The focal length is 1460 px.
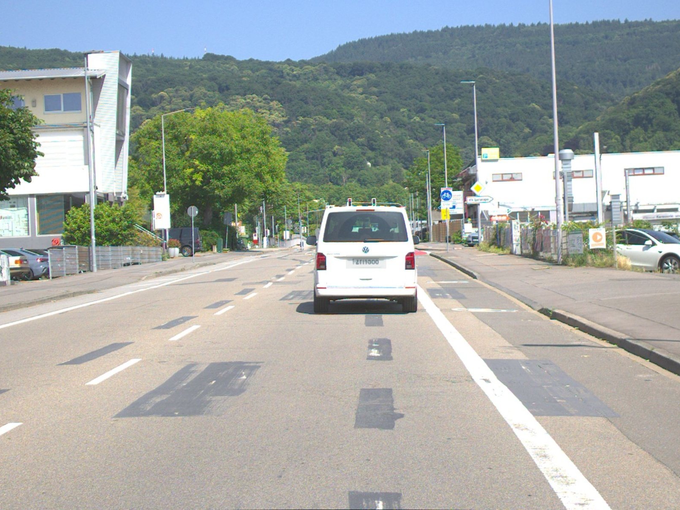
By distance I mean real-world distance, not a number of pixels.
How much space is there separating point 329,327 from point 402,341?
10.8 feet

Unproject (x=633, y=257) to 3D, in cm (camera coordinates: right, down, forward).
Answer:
(890, 7, 4409)

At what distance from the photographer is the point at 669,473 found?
9211mm

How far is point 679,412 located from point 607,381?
105 inches

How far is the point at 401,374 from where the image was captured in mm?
15511

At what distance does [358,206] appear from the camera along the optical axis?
25831mm

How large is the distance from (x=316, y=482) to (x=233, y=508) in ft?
2.67

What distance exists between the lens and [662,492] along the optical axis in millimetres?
8454

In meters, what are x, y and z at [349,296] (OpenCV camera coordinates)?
(0.18, 0.72, 25.44)

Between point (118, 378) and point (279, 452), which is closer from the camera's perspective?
point (279, 452)

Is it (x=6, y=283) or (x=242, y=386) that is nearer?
(x=242, y=386)

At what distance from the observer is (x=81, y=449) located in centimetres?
1031

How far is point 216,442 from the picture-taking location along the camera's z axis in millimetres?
10489

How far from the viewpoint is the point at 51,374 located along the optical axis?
16518 mm

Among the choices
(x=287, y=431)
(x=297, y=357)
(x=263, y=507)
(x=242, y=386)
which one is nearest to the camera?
(x=263, y=507)

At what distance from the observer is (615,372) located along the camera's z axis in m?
15.7

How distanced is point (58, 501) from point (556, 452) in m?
3.49

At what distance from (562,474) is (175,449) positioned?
279 centimetres

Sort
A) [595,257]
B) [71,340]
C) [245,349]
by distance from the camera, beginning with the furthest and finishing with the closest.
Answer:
[595,257]
[71,340]
[245,349]

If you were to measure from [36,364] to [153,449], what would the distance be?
8174 mm

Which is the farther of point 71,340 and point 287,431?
point 71,340

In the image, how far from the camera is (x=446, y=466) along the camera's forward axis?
31.0 feet

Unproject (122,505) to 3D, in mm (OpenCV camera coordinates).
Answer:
(-1221, 1396, 8189)
